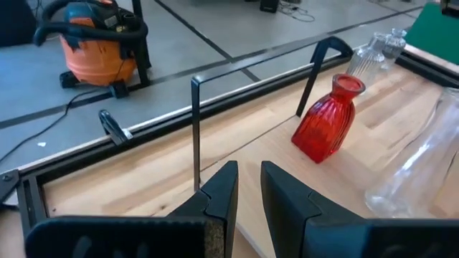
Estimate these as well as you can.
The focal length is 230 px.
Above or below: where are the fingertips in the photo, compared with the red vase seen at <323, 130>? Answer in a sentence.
In the photo, the fingertips are below the red vase seen at <323, 130>.
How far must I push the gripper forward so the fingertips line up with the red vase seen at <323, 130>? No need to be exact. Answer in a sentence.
Depth-wise, along the approach, the red vase seen at <323, 130> lies in front of the fingers by 7 in.
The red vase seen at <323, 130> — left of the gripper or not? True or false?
false
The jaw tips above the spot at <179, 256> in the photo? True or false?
True.
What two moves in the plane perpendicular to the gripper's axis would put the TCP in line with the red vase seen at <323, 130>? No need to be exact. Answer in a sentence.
To line the gripper up with the red vase seen at <323, 130> in its own frame, it should move 4 in right and 2 in down.
